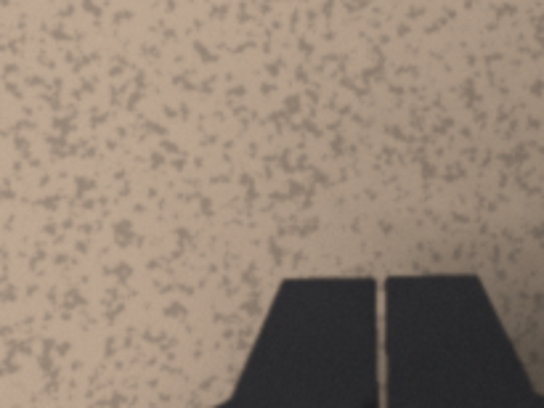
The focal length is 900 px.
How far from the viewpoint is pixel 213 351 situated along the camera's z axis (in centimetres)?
11.7

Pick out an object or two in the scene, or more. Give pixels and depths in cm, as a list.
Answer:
- box [322, 78]: 11.5 cm

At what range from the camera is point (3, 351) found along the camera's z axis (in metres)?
0.115

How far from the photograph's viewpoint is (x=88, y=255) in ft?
0.378

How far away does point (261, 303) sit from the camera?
117 millimetres

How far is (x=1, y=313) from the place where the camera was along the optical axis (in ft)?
0.377
